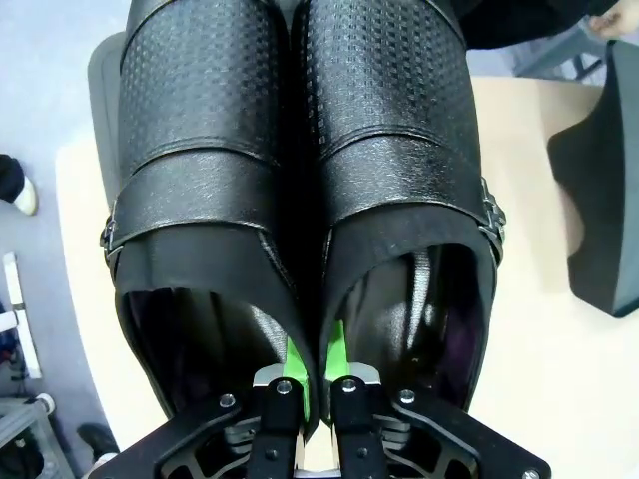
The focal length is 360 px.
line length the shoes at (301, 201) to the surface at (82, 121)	52.9in
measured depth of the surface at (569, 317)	12.4in
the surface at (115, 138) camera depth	6.7in
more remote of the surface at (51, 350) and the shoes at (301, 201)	The surface at (51, 350)
